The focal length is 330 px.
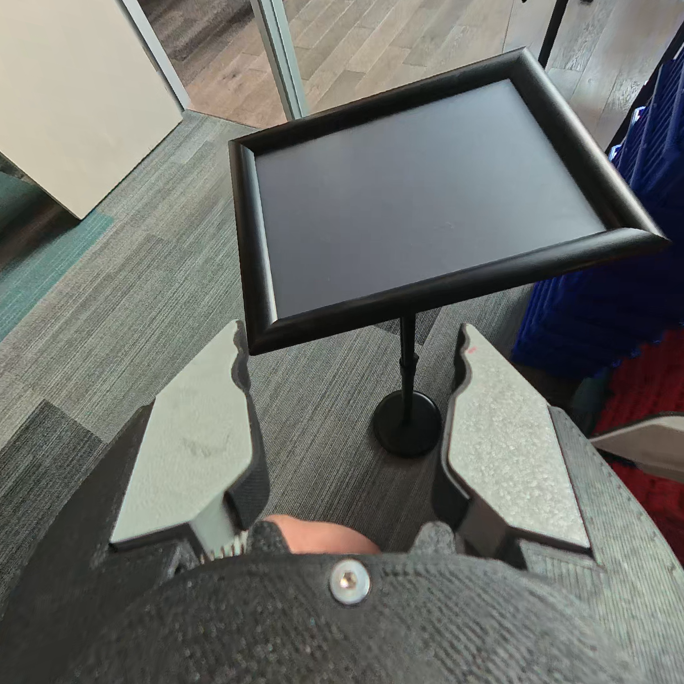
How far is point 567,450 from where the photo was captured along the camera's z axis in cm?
7.3

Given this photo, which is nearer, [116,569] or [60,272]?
[116,569]

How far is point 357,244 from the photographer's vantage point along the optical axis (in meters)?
0.280

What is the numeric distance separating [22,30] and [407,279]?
88.66 inches

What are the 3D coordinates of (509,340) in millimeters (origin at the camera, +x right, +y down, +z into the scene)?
(649, -4, 1252)

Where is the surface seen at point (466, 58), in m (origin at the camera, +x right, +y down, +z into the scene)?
(0.739, -1.666, 1.975)

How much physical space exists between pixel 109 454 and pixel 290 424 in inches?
48.29

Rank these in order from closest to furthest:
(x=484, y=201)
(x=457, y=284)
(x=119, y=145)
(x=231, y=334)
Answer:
1. (x=231, y=334)
2. (x=457, y=284)
3. (x=484, y=201)
4. (x=119, y=145)

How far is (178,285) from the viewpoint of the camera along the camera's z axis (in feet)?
5.369

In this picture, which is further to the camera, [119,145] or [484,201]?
[119,145]

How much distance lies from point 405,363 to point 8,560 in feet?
5.386

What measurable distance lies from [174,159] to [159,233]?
576mm

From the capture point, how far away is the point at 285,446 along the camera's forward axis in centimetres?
122.4

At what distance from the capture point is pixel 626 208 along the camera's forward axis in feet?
0.791

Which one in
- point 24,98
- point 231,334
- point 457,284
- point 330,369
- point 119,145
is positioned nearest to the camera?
point 231,334

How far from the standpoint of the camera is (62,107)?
1.685 m

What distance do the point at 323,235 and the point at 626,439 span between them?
0.814 feet

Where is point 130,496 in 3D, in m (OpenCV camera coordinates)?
(-0.042, 0.031, 0.066)

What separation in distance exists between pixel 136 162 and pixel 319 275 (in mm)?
2395

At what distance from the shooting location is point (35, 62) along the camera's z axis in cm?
155.1

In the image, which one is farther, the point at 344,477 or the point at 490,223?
the point at 344,477

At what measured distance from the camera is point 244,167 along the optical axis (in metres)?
0.334

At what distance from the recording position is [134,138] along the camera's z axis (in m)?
2.001
